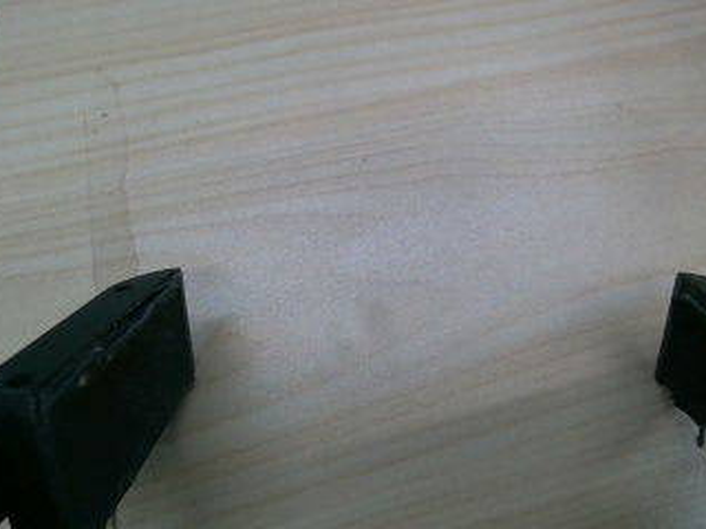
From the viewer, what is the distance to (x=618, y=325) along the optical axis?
0.097 m

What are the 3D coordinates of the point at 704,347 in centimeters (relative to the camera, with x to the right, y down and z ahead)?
(5.6, 1.3, 7.2)

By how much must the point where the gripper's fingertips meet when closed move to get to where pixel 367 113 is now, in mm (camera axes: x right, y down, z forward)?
(-13, -45, 7)

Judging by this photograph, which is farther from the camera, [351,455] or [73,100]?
[73,100]

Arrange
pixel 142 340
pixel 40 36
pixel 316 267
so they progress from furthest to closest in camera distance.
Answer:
1. pixel 40 36
2. pixel 316 267
3. pixel 142 340

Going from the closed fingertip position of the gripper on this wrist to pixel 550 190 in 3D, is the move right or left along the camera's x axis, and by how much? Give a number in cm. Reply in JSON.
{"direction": "right", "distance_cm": 3.0}

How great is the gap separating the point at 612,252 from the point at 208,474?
3.77 inches

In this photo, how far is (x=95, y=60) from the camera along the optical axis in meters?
0.129

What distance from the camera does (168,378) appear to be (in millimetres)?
81

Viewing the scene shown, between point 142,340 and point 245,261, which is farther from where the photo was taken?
point 245,261

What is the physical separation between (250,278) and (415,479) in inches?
2.09

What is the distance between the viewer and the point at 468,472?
8.9 centimetres

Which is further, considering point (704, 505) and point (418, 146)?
point (418, 146)

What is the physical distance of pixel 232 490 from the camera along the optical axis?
9.1 cm

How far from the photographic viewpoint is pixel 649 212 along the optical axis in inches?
4.16

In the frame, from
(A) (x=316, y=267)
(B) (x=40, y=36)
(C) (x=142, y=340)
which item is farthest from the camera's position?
(B) (x=40, y=36)

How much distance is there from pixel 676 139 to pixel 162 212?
0.124 m

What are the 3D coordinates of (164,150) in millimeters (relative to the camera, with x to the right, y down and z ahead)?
(-45, -28, 118)

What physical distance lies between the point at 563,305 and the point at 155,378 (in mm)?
80

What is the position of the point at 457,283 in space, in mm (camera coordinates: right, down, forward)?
(23, 4, 103)

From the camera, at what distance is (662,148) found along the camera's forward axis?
11.1cm

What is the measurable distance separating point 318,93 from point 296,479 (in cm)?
9.0

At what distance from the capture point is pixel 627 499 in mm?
86

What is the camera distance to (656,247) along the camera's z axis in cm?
10.3

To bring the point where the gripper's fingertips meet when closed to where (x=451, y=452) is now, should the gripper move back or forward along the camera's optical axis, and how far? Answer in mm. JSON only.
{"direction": "back", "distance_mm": 22}

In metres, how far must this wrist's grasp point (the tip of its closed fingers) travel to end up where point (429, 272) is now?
0.011
